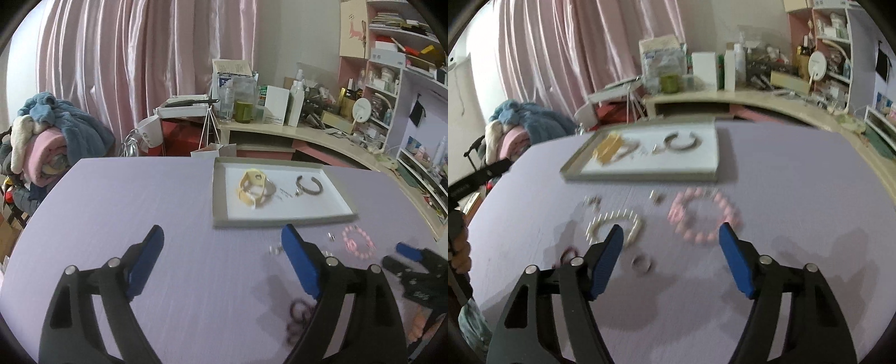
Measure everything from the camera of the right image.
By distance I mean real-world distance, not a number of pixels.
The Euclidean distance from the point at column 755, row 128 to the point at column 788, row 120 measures 337 mm.
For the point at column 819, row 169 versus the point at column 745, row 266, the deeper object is the point at column 819, row 169.
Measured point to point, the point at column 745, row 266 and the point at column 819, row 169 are 296 mm apart.
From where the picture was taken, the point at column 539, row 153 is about 478 mm away.
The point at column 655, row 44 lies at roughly 664 mm from the camera.
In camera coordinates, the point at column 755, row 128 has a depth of 361 mm.
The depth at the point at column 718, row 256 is 168 mm.
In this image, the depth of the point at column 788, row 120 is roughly 536 mm.
